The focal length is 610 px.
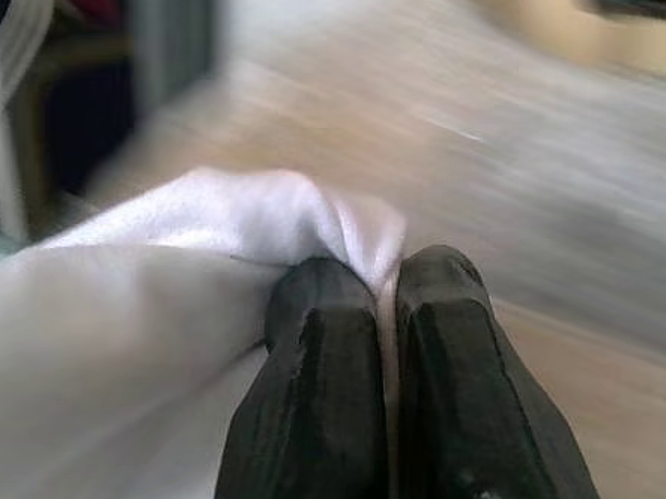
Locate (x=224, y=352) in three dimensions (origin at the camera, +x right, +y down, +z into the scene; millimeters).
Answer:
(-17, 16, 97)

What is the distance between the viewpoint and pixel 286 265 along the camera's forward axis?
9.5 centimetres

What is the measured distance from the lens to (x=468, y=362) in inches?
2.62

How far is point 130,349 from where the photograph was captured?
0.089m

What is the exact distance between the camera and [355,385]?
6.6 cm

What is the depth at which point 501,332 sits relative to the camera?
72 mm

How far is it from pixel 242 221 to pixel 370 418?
0.042 meters

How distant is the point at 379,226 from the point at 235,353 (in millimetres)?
31

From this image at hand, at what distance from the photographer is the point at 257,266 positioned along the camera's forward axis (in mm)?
97

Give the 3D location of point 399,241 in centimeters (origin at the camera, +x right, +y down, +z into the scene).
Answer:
(1.0, -0.1, 9.1)

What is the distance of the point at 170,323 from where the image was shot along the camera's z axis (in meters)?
0.093

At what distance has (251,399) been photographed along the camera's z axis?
0.222 ft

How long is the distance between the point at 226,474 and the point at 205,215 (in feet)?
0.148

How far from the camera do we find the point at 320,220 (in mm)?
91

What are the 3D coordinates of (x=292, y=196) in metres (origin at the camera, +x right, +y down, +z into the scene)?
(-0.006, -0.008, 0.093)
